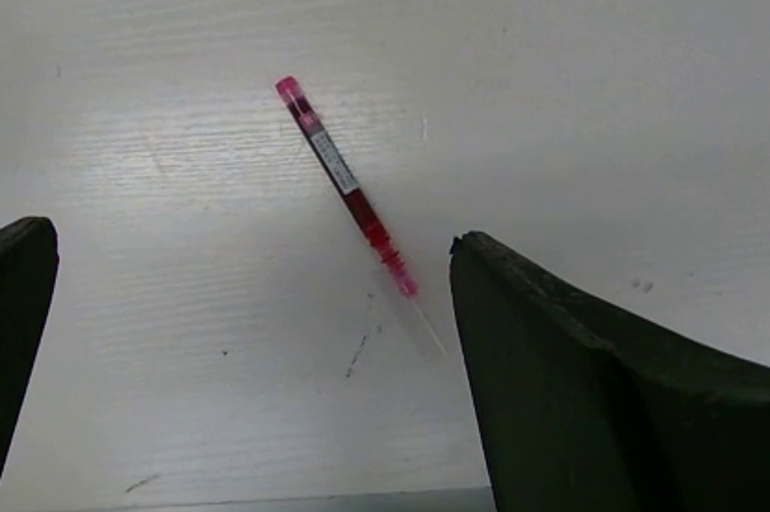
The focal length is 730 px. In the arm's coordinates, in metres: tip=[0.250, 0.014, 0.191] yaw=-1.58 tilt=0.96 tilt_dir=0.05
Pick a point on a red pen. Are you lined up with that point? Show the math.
Red pen: at (288, 88)
Spot straight below the gripper: (302, 224)
Offset right in the picture ≈ -0.007 m
Offset up in the picture ≈ 0.061 m
Picture right, in the arm's axes = (cos(yaw), sin(yaw)) = (cos(-1.58), sin(-1.58)) = (-0.009, -1.000)
Picture up, in the arm's axes = (-sin(yaw), cos(yaw)) = (1.000, -0.009)
Move = offset right × picture right + offset up × picture up = -0.007 × (-0.009, -1.000) + 0.061 × (1.000, -0.009) = (0.061, 0.006) m
Target = tip + move = (0.250, 0.014) + (0.061, 0.006) = (0.311, 0.020) m
Distance to move = √(0.061² + 0.006²) = 0.061 m
Lined up (within 0.02 m)? 0.061 ≥ 0.02, so no
